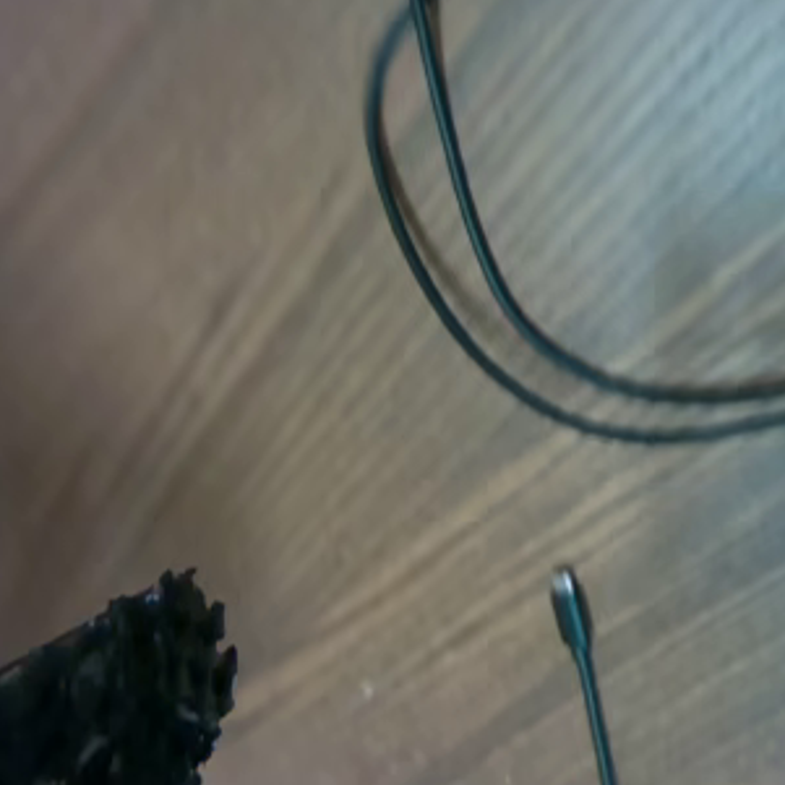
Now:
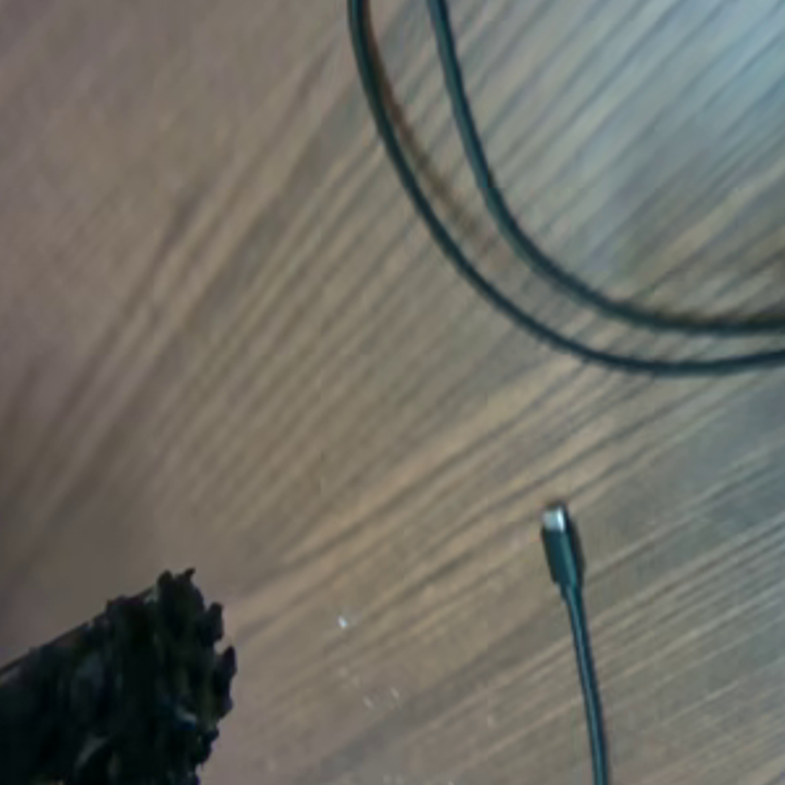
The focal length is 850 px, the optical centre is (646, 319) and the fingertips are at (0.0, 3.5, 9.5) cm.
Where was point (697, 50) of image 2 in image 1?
[676, 148]
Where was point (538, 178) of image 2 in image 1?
[539, 266]
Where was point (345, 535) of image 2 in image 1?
[369, 605]
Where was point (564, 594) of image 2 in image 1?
[574, 654]
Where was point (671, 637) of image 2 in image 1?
[677, 694]
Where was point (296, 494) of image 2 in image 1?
[322, 567]
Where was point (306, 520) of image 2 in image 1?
[332, 591]
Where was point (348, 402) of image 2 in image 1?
[369, 479]
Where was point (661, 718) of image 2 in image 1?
[671, 775]
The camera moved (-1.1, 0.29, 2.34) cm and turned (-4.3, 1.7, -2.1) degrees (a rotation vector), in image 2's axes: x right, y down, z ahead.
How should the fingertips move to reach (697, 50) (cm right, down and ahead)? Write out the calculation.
Match in image 1: (676, 148)
Lens distortion: small
Corrected for the turn = (676, 148) rotated by (4.3, -1.7, 2.1) degrees = (659, 81)
Disparity in x = 659 − 697 = -38 px
Pixels from centre = 659 − 646 = 13 px
Depth = (focal length × move right − pixels from centre × move ahead) ÷ disparity = (850 × (-1.1) − 13 × 2.34) ÷ (-38) = (-935 − 30.42) ÷ (-38) = -965.42 ÷ (-38) = 25.4 cm
Right of the camera = (x − centre x) × depth ÷ focal length = (697 − 646) × 25.4 ÷ 850 = 1.5 cm
Down from the camera = (y − centre y) × depth ÷ focal length = (50 − 319) × 25.4 ÷ 850 = -8.0 cm
From the fingertips = (right, down, depth) − fingertips = (1.5, -8.0, 25.4) − (0.0, 3.5, 9.5) = (1.5, -11.5, 15.9) cm
Is that point where the fingertips would close? no
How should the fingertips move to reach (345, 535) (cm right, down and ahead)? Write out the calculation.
Match in image 1: (369, 605)
Lens distortion: small
Corrected for the turn = (369, 605) rotated by (4.3, -1.7, 2.1) degrees = (338, 528)
Disparity in x = 338 − 345 = -7 px, too small to triangulate
Depth ≈ 31.0 cm
Right of the camera = (x − centre x) × depth ÷ focal length = (345 − 646) × 31.0 ÷ 850 = -11.0 cm
Down from the camera = (y − centre y) × depth ÷ focal length = (535 − 319) × 31.0 ÷ 850 = 7.9 cm
From the fingertips = (right, down, depth) − fingertips = (-11.0, 7.9, 31.0) − (0.0, 3.5, 9.5) = (-11.0, 4.4, 21.5) cm
Is that point where the fingertips would close? no
